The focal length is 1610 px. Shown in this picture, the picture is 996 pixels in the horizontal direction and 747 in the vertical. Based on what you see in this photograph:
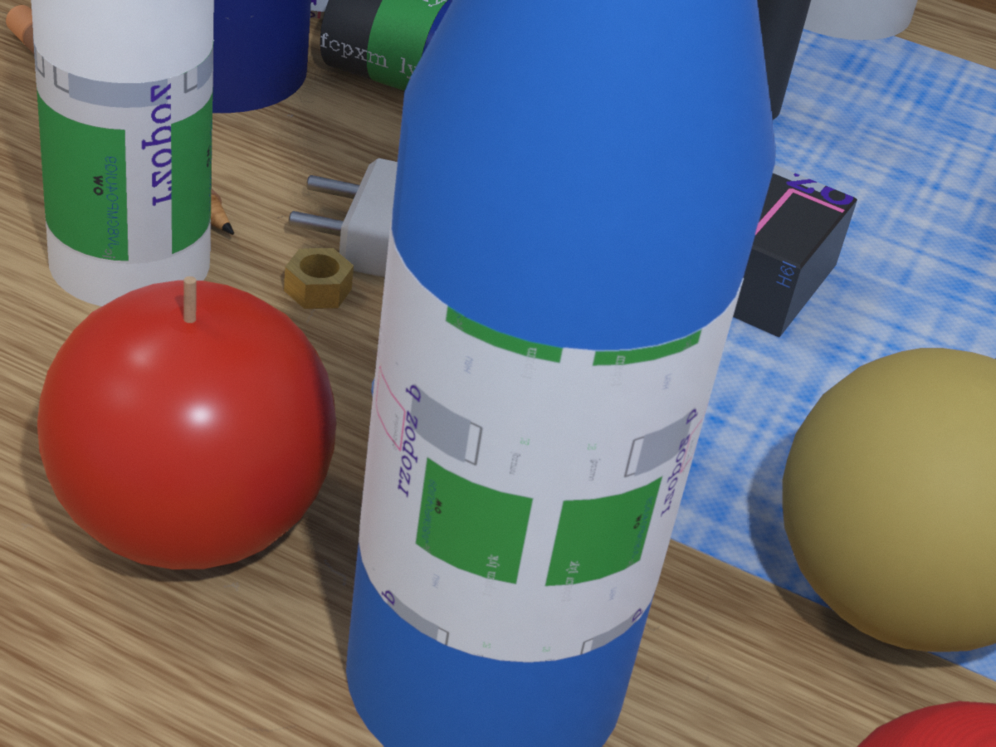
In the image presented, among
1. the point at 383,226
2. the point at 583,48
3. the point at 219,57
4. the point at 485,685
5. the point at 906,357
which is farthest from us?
the point at 219,57

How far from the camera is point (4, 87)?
0.495m

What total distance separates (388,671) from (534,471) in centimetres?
6.9

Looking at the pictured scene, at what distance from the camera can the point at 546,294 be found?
0.242m

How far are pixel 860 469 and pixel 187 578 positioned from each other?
0.147m

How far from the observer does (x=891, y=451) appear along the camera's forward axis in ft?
1.076

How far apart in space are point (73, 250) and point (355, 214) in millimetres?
76

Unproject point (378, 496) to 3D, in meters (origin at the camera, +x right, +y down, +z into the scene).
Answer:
(-0.022, 0.023, 0.294)

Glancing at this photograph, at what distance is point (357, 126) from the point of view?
19.83 inches

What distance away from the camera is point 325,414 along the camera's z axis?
1.120 ft

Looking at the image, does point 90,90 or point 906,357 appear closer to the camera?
point 906,357

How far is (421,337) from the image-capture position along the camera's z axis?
10.28 inches

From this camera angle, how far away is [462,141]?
0.778 ft

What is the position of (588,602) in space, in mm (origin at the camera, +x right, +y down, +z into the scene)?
(16, 41, 290)

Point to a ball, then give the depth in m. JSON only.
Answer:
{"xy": [901, 499], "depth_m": 0.325}

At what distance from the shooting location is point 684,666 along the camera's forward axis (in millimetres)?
353

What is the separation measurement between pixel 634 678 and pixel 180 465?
109 mm

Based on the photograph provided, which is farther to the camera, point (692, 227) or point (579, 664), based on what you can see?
point (579, 664)
